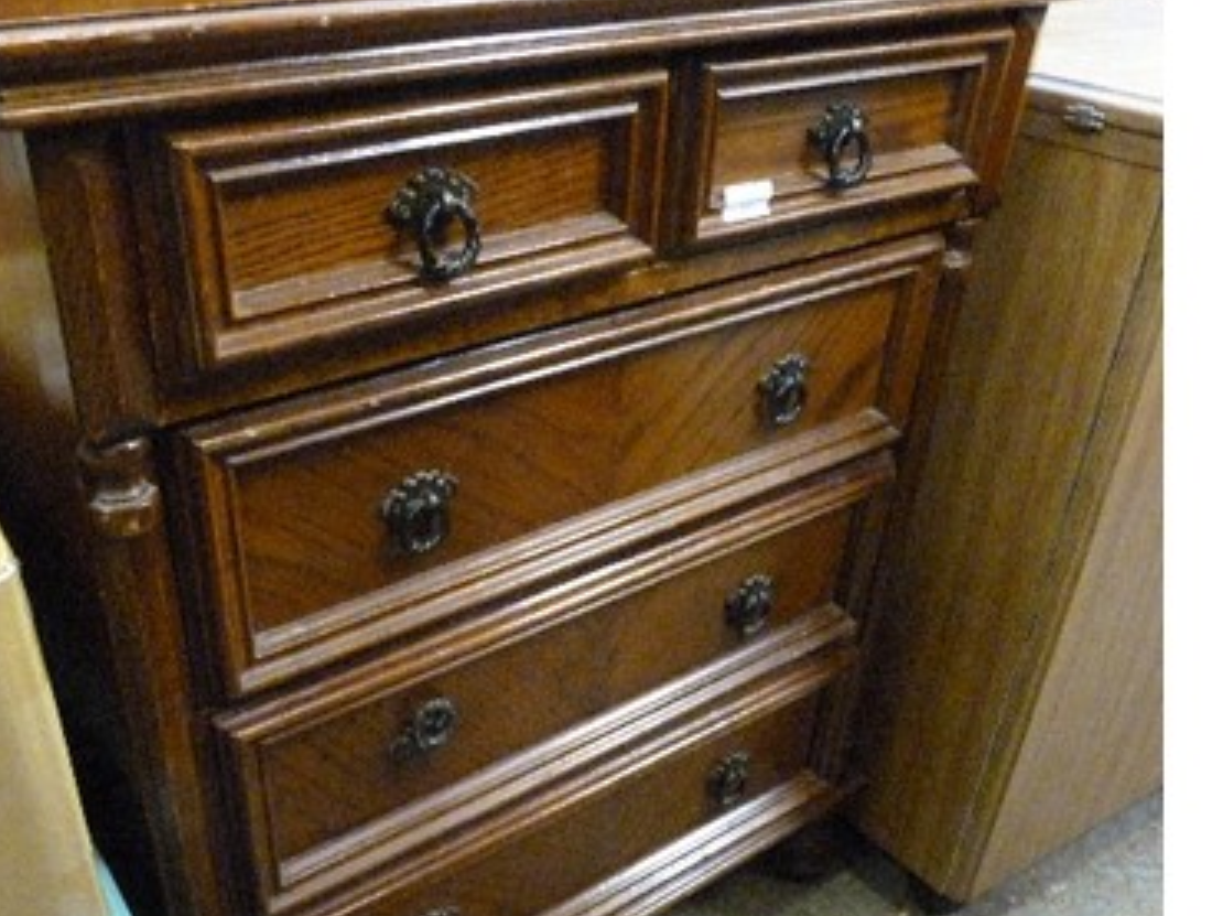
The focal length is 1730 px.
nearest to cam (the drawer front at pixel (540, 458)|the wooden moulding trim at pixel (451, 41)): The wooden moulding trim.
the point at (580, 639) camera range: 56.6 inches.
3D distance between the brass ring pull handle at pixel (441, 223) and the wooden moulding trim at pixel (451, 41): 4.4 inches.
